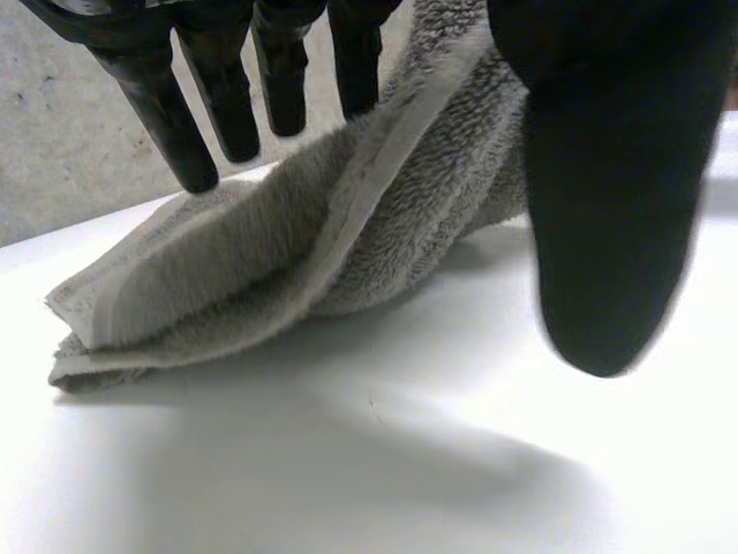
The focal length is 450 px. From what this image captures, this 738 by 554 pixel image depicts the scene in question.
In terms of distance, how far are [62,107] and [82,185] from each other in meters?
0.092

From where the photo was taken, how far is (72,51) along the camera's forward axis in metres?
0.540

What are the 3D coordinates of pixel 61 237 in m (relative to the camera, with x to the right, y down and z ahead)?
(-0.361, -0.051, 0.525)

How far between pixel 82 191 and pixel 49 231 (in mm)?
64

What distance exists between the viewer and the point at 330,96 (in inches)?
33.87

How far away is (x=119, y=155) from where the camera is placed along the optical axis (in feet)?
1.948

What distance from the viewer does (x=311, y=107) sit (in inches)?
32.69

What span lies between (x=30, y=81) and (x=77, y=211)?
5.98 inches

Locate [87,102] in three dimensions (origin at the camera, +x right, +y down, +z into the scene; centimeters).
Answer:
(-35.2, -22.2, 55.7)

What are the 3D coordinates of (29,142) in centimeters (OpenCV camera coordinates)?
(-39.5, -16.0, 52.0)

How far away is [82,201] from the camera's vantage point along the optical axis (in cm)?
56.9

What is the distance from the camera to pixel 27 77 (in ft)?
1.676

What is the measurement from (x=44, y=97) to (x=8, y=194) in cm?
12.1

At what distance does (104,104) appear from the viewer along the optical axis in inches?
22.51

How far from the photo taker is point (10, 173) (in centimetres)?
51.1

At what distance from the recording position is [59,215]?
0.552 meters
